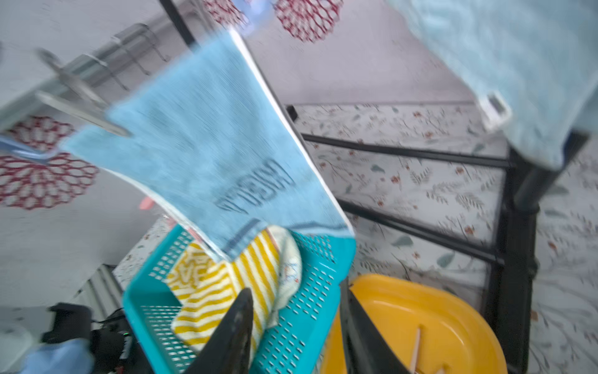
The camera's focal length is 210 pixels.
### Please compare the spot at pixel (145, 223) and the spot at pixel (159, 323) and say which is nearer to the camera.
The spot at pixel (159, 323) sits closer.

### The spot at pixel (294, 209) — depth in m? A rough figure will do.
The spot at pixel (294, 209) sits about 0.25 metres away.

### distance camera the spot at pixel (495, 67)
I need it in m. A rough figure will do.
Looks like 0.15 metres.

